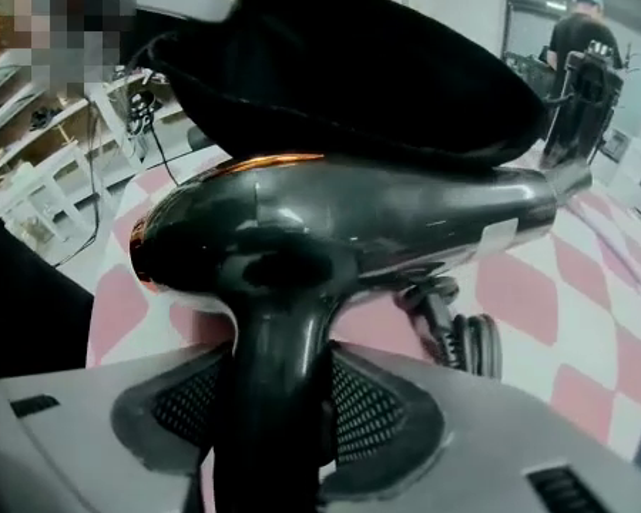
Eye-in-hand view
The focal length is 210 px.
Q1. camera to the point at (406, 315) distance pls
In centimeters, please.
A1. About 14.4 cm.

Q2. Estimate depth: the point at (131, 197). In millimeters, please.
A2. Somewhere near 230 mm.

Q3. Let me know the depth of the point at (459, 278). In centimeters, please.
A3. Approximately 15.6 cm.

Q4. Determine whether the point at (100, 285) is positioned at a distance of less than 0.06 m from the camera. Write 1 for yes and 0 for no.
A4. 0

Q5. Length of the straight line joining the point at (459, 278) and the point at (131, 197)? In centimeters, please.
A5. Around 39.6 cm, point to point.

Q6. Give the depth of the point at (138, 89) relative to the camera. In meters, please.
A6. Depth: 1.256 m.

